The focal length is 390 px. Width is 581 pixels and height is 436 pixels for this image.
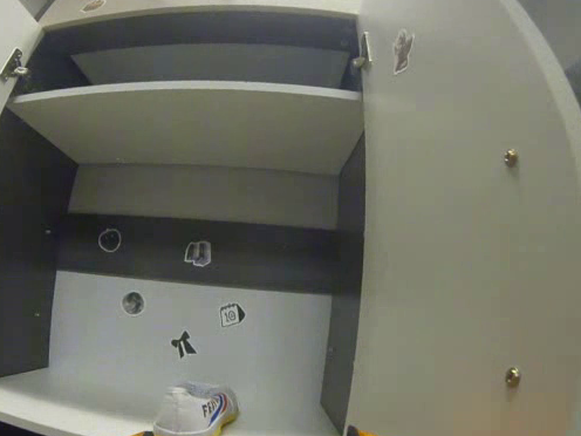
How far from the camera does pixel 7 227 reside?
0.41 m

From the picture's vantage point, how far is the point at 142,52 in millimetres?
519

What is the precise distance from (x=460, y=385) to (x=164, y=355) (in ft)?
1.66

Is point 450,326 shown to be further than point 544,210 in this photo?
Yes

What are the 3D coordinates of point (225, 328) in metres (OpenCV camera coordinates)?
(-0.101, 0.196, 0.557)

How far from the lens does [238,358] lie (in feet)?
1.79

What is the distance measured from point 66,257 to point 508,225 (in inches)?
25.25

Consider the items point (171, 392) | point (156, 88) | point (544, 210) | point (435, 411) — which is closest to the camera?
point (544, 210)

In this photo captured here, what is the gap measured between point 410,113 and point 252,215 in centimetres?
39.0

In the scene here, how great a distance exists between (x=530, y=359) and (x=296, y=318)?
491mm

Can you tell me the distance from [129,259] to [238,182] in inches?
9.24

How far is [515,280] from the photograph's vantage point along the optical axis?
0.13m

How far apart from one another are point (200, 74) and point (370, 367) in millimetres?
563

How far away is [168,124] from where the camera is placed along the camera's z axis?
0.49 m

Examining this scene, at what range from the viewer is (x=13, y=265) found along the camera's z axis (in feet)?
1.40

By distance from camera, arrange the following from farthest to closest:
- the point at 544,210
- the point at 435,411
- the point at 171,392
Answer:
the point at 171,392 > the point at 435,411 > the point at 544,210

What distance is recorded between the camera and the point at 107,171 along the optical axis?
0.61 m

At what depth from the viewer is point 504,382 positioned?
117mm

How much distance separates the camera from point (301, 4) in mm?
447

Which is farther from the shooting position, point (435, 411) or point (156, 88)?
point (156, 88)

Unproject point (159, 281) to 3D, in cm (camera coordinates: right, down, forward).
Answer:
(-21.0, 11.3, 56.8)

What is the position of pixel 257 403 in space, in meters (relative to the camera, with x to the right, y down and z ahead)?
(-0.047, 0.323, 0.509)

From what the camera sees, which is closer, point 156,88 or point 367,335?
point 367,335
